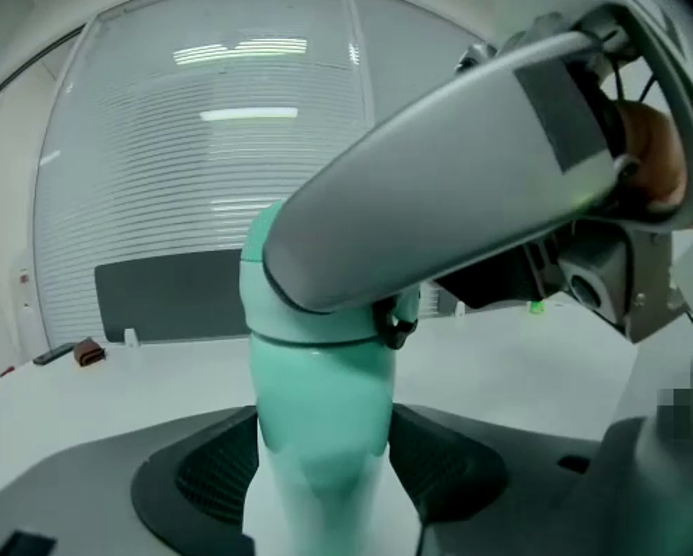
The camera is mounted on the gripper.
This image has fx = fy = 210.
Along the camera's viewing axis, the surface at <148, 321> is 44.8 centimeters out.
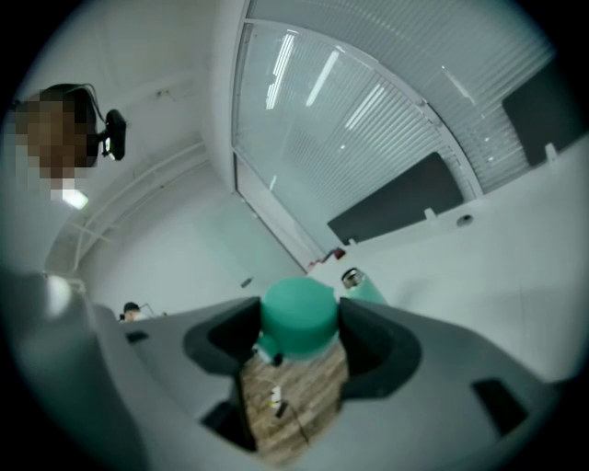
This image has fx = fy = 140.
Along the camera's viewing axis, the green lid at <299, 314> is 7.8 centimeters out.
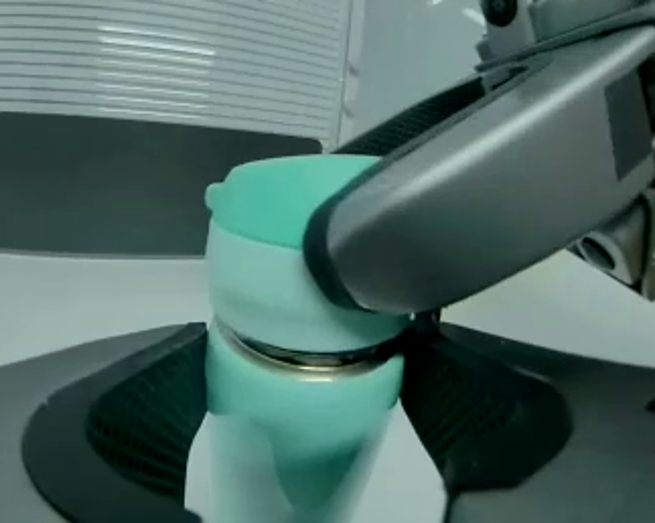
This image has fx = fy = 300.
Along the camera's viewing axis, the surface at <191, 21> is 41.0 centimeters out.
